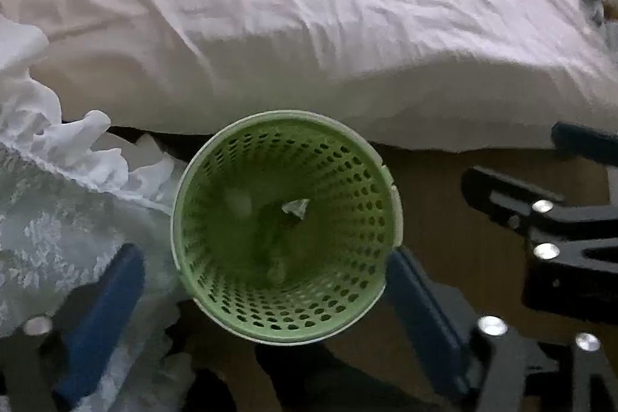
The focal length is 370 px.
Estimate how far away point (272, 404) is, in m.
0.807
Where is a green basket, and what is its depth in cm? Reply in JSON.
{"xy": [288, 223], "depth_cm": 64.1}
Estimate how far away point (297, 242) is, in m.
0.636
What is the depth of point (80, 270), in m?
0.289
